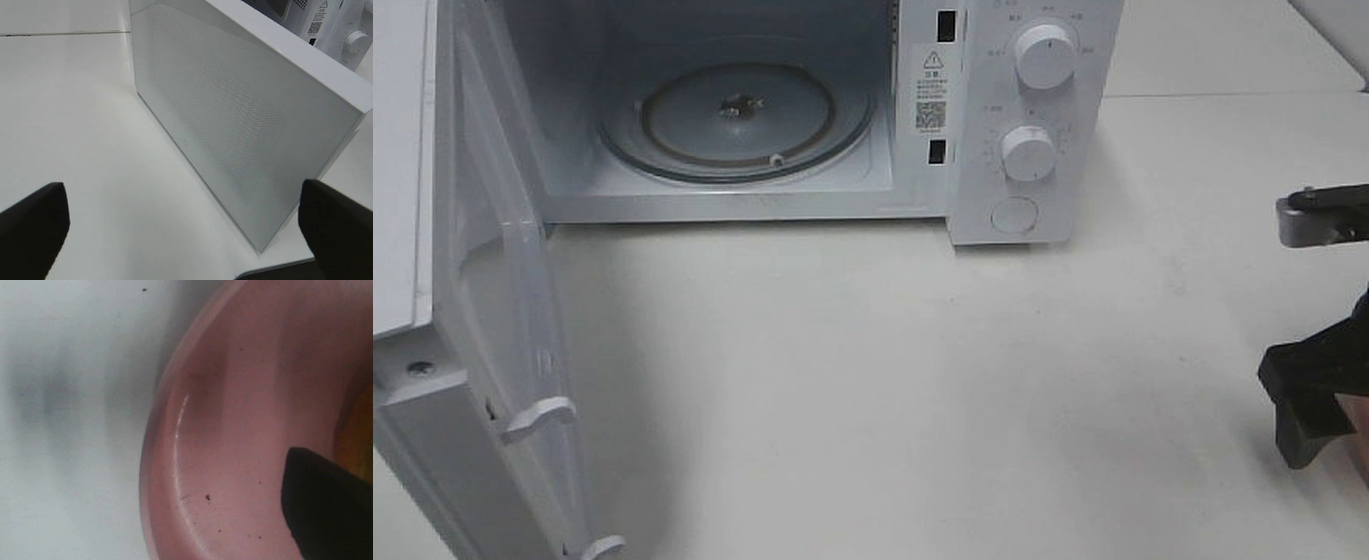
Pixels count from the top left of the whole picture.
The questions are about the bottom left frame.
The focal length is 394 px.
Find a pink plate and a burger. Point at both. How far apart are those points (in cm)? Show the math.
Pink plate: pixel (231, 444), depth ≈ 15.9 cm
Burger: pixel (367, 430), depth ≈ 15.5 cm
Difference in the image plane ≈ 5.2 cm
Depth difference = 15.9 - 15.5 = 0.4 cm
Total distance = √(difference in the image plane² + depth difference²) = √(5.2² + 0.4²) = 5.2 cm
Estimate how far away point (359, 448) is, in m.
0.156
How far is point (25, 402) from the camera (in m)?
0.147
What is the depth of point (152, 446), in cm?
15.5
